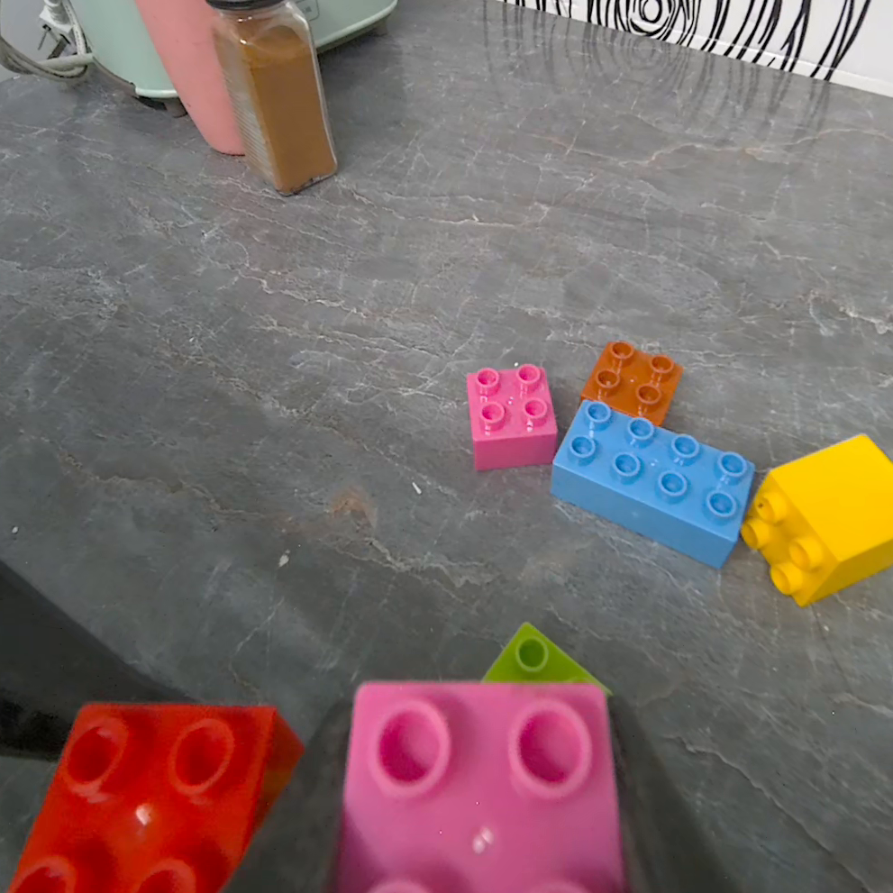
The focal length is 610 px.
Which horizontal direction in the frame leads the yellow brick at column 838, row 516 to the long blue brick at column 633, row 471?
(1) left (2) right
(1)
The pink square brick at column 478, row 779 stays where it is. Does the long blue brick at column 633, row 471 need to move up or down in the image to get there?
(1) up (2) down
(2)
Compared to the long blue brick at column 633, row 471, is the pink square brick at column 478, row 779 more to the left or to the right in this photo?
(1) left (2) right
(1)
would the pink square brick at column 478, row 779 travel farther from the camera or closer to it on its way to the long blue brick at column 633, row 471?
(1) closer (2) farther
(2)
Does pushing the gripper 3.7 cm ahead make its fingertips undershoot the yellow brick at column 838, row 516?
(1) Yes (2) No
(1)
